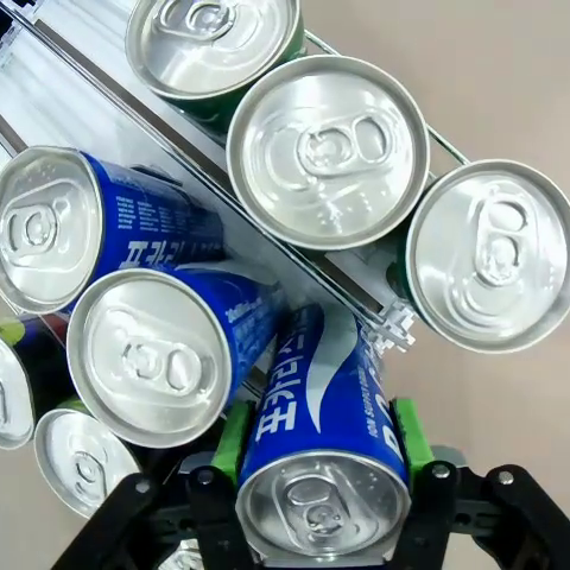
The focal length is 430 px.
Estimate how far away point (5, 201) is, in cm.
10.6
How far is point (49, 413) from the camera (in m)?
0.130
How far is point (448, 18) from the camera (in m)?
0.230
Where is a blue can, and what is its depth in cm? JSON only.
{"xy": [320, 444], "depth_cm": 10.0}
